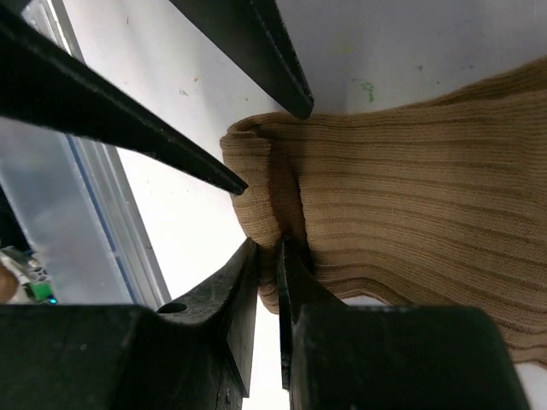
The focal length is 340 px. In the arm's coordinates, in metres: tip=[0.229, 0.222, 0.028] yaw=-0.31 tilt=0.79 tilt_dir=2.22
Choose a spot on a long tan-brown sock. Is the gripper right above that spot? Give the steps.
Long tan-brown sock: at (414, 202)
Going straight down, the gripper lands at: (284, 235)
Offset right in the picture ~ 0.056 m
Offset up in the picture ~ 0.034 m
Picture right, in the arm's axes = (cos(yaw), sin(yaw)) = (cos(-0.31), sin(-0.31)) = (0.952, -0.305)
Picture up, in the arm's axes = (-sin(yaw), cos(yaw)) = (0.305, 0.952)
Move = offset right * picture right + offset up * picture up = 0.056 * (0.952, -0.305) + 0.034 * (0.305, 0.952) = (0.064, 0.015) m
New position = tip + move = (0.229, 0.222) + (0.064, 0.015) = (0.293, 0.237) m
Distance to move = sqrt(0.064**2 + 0.015**2) = 0.066 m
Lined up (within 0.02 m)? 0.066 >= 0.02, so no
